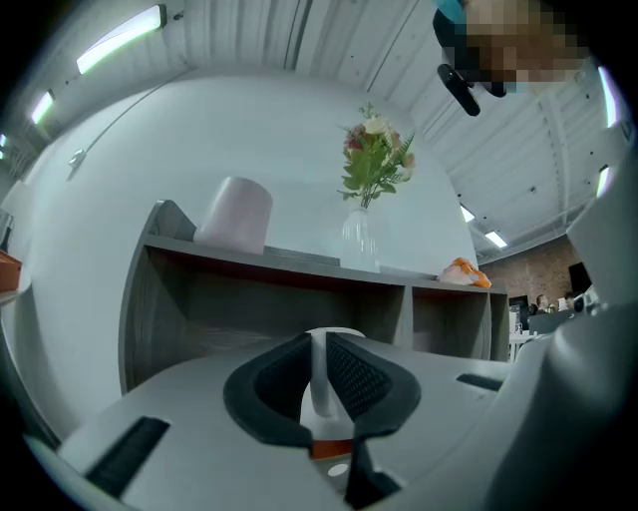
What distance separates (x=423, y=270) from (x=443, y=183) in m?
0.627

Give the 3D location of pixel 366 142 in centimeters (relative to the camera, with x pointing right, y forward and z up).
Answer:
(8.1, 21.7, 19.7)

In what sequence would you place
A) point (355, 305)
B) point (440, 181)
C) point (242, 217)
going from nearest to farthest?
point (242, 217) → point (355, 305) → point (440, 181)

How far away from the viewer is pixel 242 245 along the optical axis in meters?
0.148

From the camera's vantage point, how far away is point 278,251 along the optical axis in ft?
0.890

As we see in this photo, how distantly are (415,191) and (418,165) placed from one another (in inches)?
9.62

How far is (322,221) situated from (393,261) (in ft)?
0.639

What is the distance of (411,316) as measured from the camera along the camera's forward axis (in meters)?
0.161

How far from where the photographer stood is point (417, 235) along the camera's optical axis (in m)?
0.404

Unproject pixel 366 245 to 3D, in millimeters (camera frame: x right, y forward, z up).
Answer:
(72, 224, 17)

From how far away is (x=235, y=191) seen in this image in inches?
6.04

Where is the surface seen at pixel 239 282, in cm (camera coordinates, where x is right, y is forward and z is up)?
(-13.6, 23.9, -4.6)

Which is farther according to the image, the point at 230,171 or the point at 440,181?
the point at 440,181

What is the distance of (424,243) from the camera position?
404 mm

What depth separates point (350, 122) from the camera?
0.531 metres

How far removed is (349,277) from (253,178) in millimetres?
319

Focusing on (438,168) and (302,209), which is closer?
(302,209)

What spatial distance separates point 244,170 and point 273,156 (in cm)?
9.1

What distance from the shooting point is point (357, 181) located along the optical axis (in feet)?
0.768

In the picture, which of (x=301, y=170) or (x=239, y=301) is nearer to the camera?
(x=239, y=301)

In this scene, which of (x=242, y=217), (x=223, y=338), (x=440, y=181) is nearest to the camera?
(x=242, y=217)

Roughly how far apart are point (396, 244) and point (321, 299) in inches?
9.59

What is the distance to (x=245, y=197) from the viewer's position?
0.522 feet
